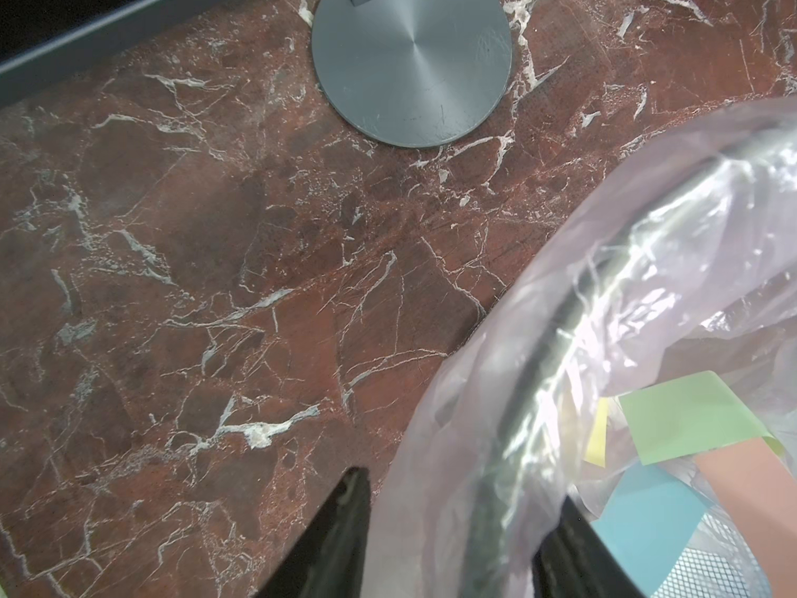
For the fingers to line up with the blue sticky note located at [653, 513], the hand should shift 13.9 centimeters to the right.
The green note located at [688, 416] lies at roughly 20.2 centimeters from the camera.
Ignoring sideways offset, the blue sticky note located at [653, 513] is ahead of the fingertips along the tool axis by 8.3 centimeters.
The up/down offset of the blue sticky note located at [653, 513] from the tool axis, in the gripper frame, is 15.0 centimeters down.
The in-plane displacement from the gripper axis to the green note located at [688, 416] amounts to 13.8 centimeters to the right and 6.8 centimeters down.
